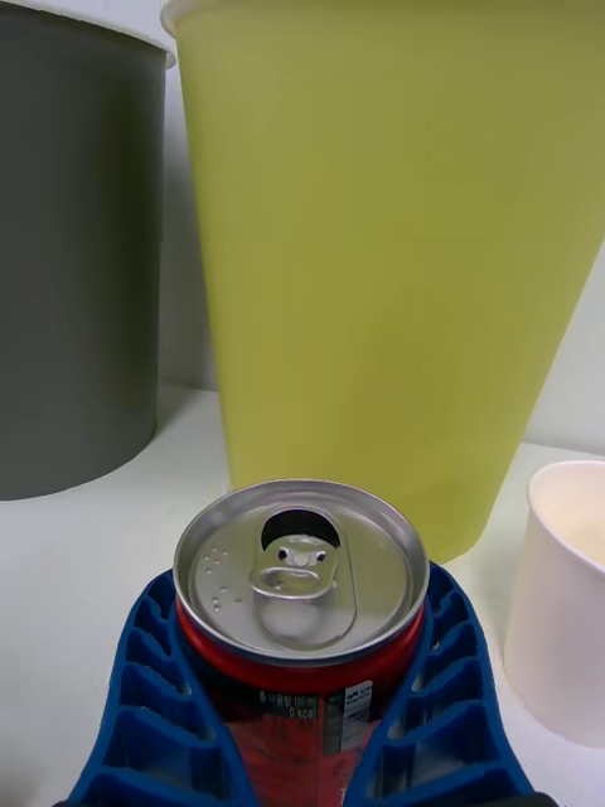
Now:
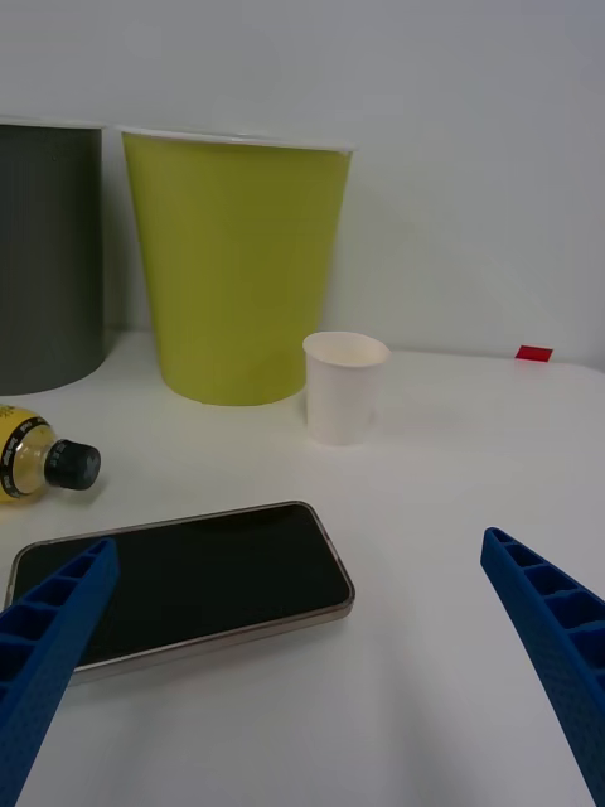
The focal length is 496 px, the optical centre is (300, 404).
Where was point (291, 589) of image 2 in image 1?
out of view
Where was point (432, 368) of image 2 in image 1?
out of view
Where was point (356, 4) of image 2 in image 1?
out of view
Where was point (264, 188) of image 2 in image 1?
[483, 110]
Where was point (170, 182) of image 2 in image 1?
[254, 104]
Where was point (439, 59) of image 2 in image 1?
out of view
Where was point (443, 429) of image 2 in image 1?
out of view
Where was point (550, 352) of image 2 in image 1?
out of view
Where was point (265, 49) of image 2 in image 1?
out of view
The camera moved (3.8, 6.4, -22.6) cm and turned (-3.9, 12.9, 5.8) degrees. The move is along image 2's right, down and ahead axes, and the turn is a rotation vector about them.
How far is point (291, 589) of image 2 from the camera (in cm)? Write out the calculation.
Same point in image 1: out of view, so can't triangulate
Estimated depth ≈ 24.7 cm
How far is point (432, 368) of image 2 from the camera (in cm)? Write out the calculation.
Same point in image 1: out of view, so can't triangulate
Estimated depth ≈ 59.0 cm
